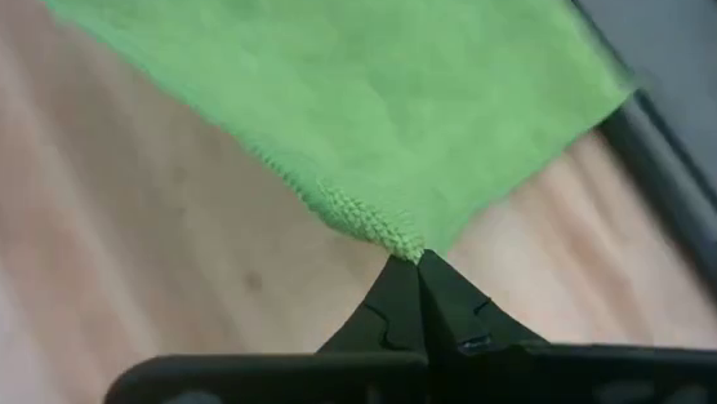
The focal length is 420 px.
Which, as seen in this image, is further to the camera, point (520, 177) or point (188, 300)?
point (520, 177)

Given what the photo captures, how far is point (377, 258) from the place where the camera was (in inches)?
10.49

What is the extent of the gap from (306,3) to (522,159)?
0.642 ft

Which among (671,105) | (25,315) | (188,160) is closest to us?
(25,315)

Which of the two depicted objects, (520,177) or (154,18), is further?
(520,177)

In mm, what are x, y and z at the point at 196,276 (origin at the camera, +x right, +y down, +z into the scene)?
(-90, 42, 235)

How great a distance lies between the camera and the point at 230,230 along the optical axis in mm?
247

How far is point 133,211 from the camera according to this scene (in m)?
0.23

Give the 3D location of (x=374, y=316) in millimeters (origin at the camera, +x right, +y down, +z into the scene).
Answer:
(3, 19, 69)

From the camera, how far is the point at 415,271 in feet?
0.30

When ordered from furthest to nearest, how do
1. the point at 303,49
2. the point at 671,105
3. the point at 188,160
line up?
the point at 671,105 → the point at 303,49 → the point at 188,160

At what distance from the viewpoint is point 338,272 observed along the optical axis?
257mm

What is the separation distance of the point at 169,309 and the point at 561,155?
30.1 centimetres

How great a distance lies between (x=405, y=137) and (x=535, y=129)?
0.11m

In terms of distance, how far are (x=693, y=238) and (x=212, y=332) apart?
14.40 inches

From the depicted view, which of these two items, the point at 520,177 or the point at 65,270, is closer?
the point at 65,270

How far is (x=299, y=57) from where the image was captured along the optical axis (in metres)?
0.28

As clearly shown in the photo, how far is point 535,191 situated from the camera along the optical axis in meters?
0.32

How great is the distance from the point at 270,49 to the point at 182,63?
0.184ft

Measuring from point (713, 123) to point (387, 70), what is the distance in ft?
6.80

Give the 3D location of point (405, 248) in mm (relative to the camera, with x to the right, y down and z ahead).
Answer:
(12, 11, 104)

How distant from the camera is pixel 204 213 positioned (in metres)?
0.24

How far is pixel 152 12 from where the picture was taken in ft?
0.87
